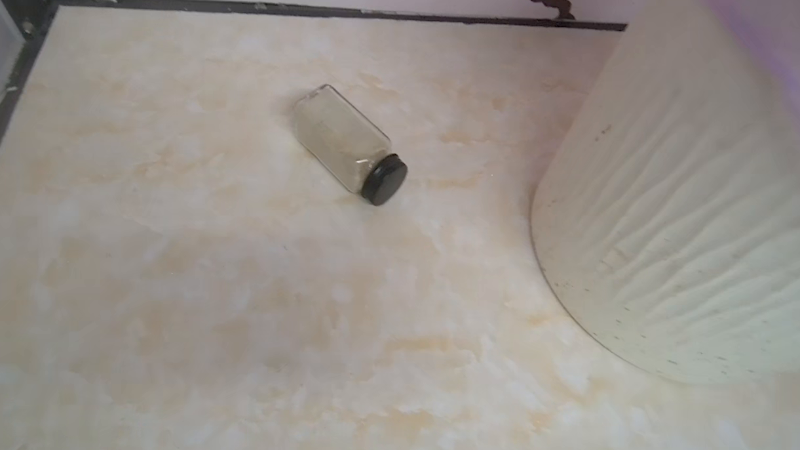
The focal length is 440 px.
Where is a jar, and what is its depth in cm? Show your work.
Pixel: (350, 149)
Endpoints: (302, 97), (395, 192)
Size in pixels = sqrt((395 - 302)**2 + (192 - 97)**2) = 133 px
Physical size ~ 11.4 cm
Distance = focal length * physical size / size in pixels = 440 * 11.4 / 133 = 37.7 cm
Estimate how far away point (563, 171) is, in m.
0.327
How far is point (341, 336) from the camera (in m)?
0.327
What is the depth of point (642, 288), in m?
0.279
